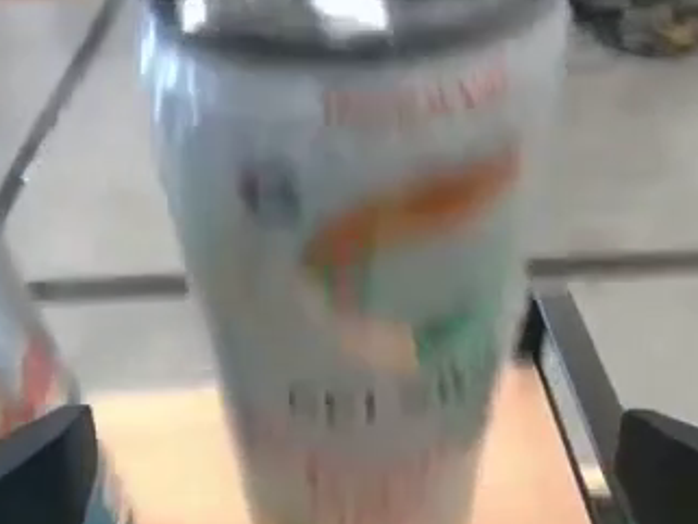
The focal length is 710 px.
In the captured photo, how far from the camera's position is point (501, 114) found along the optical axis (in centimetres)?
8.3

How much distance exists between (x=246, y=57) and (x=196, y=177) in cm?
1.8

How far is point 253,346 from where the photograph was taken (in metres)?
0.106

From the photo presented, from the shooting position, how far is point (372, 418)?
0.112m

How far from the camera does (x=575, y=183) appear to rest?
1.951 meters

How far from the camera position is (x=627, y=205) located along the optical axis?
6.152ft

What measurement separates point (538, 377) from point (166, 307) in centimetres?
154.6

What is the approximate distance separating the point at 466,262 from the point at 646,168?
206.8 centimetres

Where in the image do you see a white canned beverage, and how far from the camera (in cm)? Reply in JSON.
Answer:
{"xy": [355, 244], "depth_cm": 8.8}

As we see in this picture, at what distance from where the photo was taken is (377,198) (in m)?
0.084

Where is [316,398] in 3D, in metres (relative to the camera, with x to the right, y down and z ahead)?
(-0.005, 0.022, 0.109)

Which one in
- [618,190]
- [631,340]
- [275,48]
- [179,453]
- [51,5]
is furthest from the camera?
[51,5]

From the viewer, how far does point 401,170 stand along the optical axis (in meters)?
0.082

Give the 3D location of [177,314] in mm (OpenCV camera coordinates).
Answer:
(-417, 127, 1676)

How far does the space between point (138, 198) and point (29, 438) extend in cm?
203.3

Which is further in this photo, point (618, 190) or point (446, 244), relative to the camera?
point (618, 190)

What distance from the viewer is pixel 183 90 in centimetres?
8.3

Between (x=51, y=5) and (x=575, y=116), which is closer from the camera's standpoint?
(x=575, y=116)
